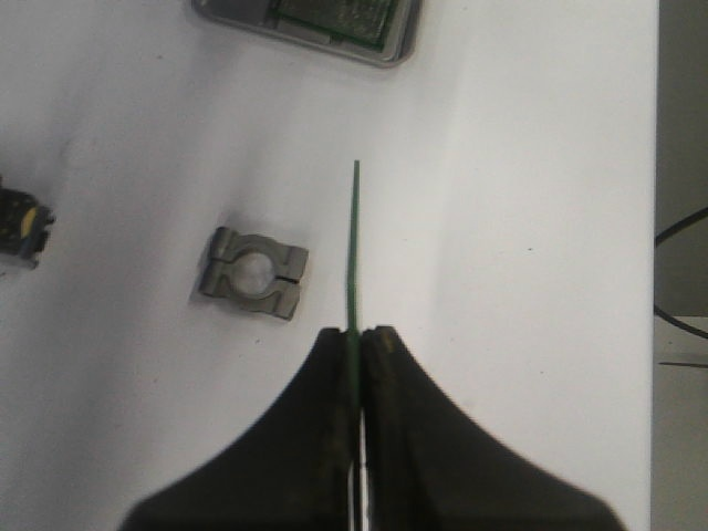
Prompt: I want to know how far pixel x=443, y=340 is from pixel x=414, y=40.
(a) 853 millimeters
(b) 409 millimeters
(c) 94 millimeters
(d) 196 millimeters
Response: (d) 196 millimeters

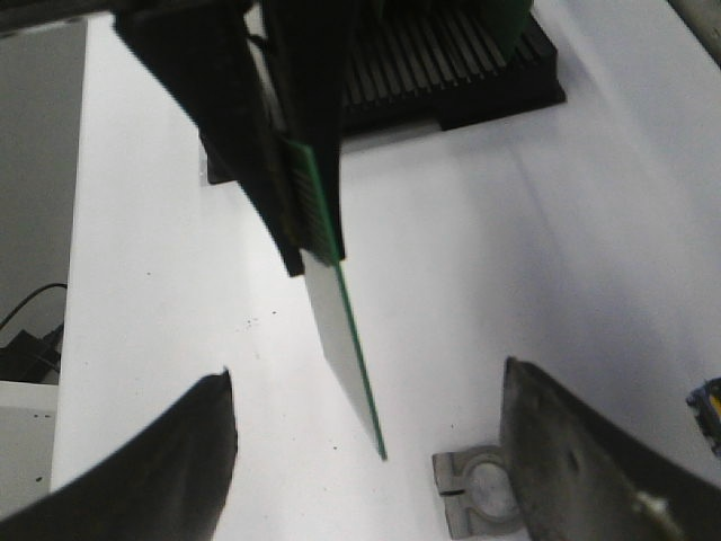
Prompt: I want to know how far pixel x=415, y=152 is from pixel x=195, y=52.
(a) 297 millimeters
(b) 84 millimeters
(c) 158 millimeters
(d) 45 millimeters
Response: (a) 297 millimeters

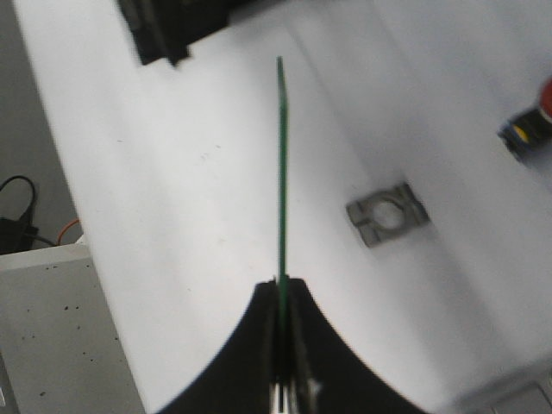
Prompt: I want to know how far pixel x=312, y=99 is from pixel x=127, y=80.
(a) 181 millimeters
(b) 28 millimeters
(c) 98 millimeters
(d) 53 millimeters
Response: (a) 181 millimeters

